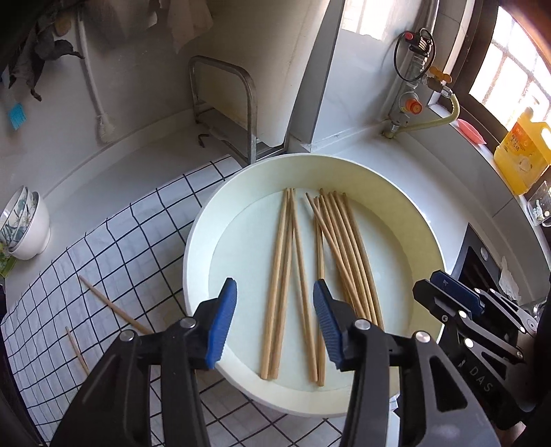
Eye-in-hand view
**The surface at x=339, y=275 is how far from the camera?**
0.239 metres

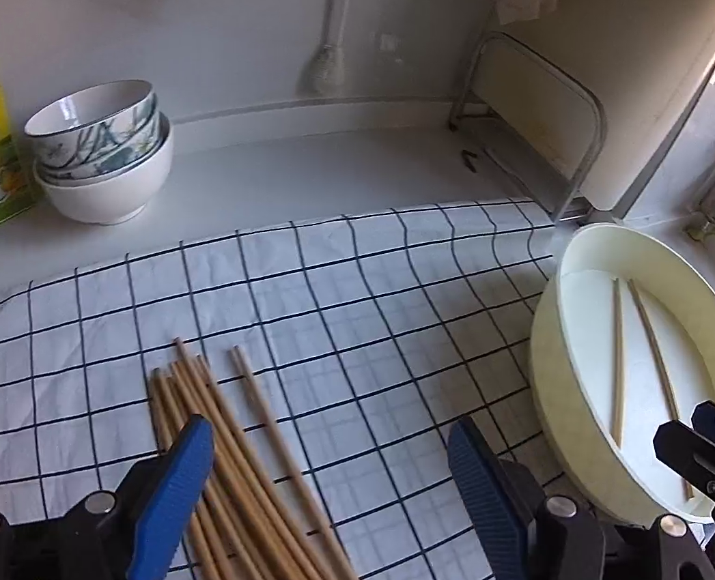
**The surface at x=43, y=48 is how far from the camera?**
0.264 metres

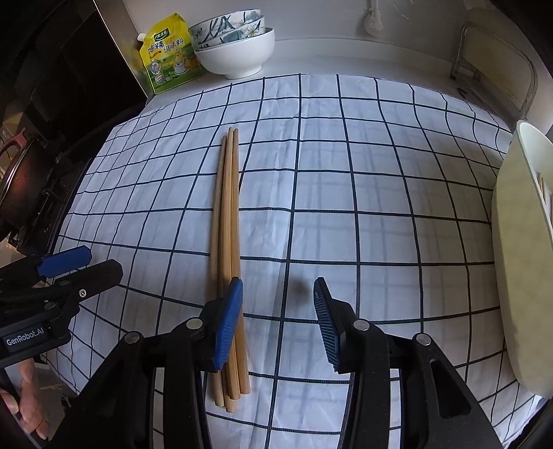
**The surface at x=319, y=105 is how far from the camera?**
0.209 metres

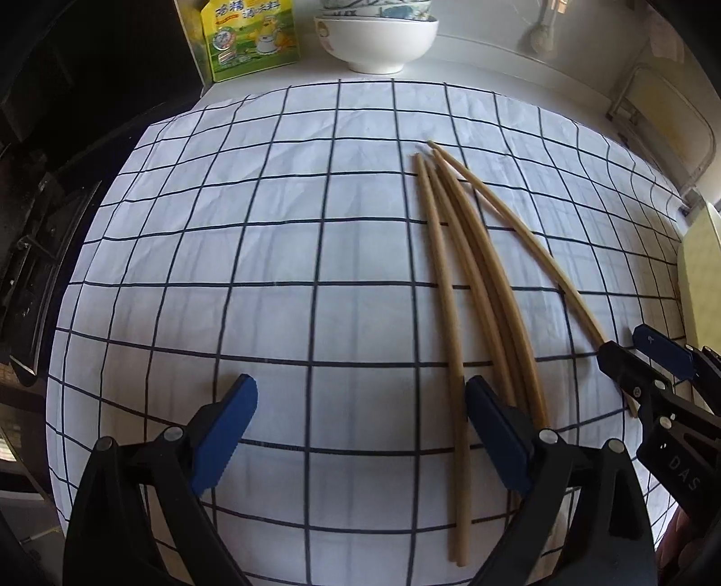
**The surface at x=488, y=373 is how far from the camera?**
0.117 metres

